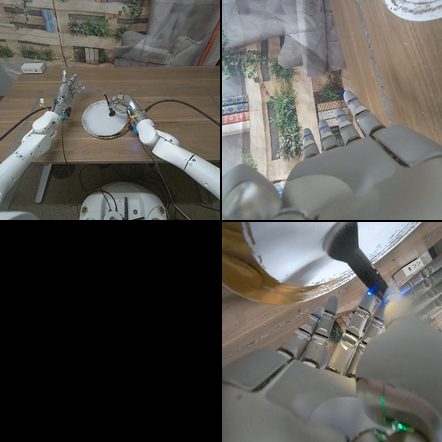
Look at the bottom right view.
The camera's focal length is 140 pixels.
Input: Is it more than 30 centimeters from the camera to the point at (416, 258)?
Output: Yep.
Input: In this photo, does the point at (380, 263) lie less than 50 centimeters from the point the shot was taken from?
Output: Yep.
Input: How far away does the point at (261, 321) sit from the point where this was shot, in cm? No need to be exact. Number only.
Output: 22
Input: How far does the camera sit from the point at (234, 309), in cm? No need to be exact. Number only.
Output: 15
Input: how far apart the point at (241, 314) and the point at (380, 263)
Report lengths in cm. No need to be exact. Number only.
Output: 32
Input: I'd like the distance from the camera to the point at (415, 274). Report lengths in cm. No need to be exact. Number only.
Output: 27
